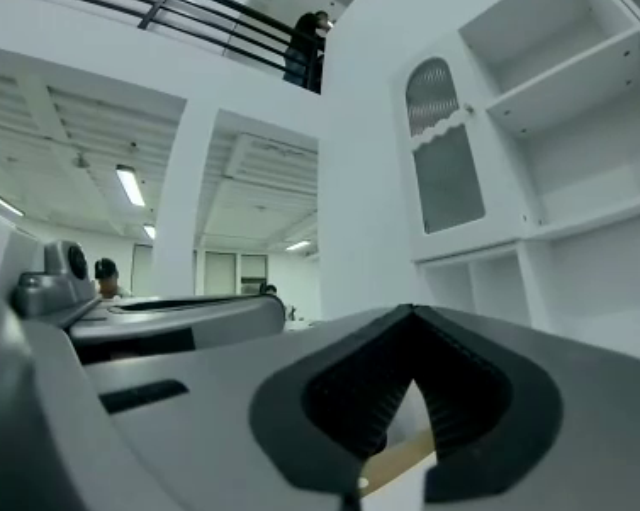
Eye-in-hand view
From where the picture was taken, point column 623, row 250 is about 33.9 cm away.
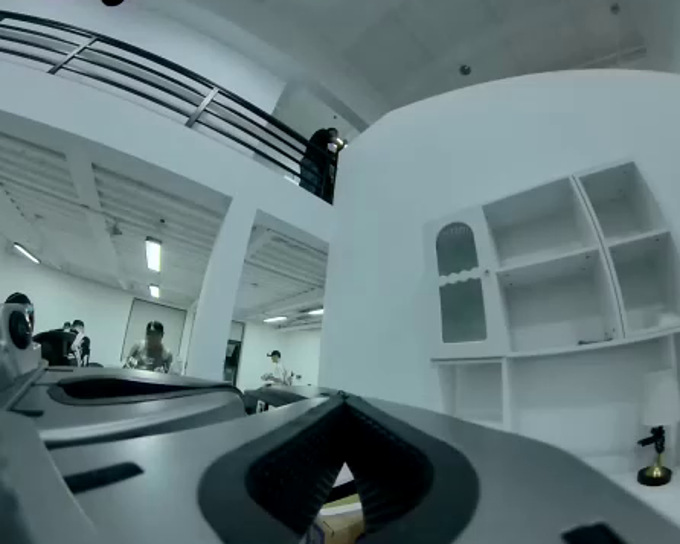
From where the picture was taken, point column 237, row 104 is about 220.2 cm away.
